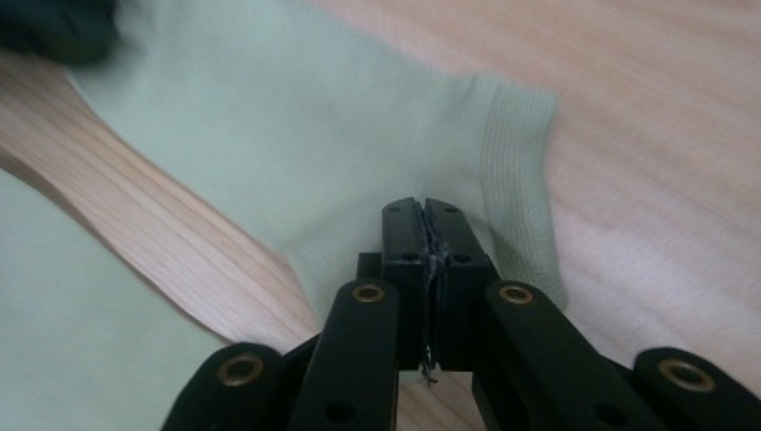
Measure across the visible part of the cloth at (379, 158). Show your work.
Real size: about 12.5 cm
Endpoints: (149, 158), (542, 158)
Size in the image = 542 - 149 = 393 px
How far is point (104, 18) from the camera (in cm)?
13.2
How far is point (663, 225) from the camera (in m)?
0.11
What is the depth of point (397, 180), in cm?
10.3
